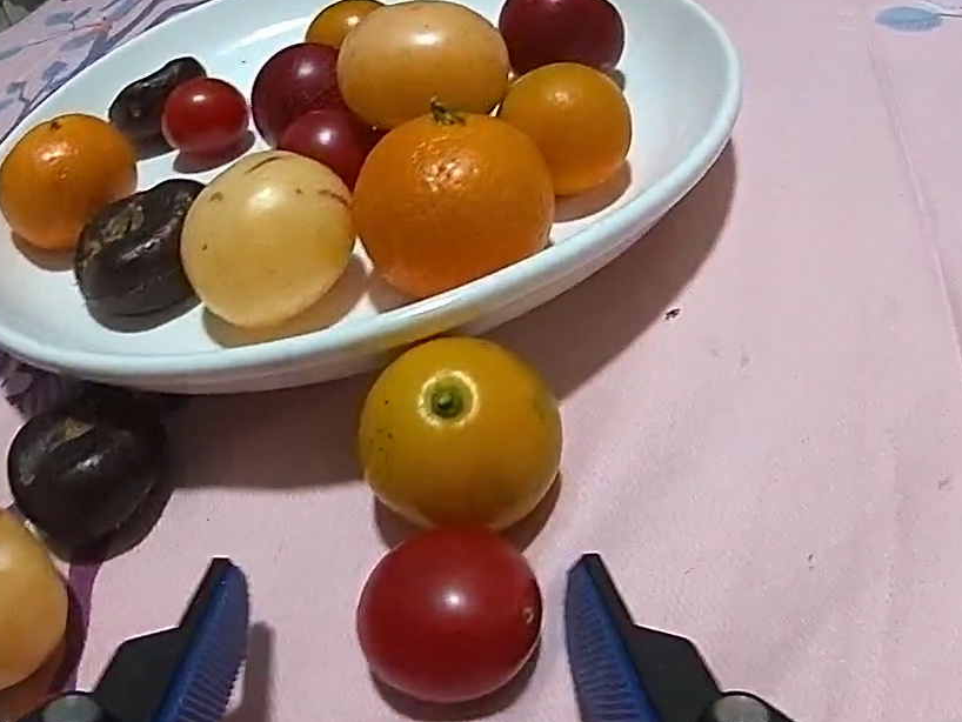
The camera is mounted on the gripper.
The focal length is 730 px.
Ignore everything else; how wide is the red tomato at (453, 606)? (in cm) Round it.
3 cm
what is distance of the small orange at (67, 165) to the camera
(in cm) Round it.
20 cm
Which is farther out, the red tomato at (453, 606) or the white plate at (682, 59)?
The white plate
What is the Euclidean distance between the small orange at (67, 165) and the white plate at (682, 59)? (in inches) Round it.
8 in
